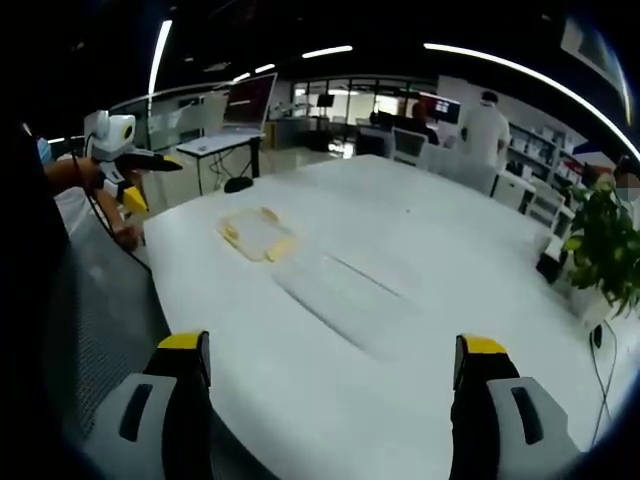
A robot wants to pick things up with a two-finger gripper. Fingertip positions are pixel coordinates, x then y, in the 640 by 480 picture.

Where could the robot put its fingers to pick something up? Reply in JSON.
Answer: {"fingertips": [[223, 243], [241, 233]]}

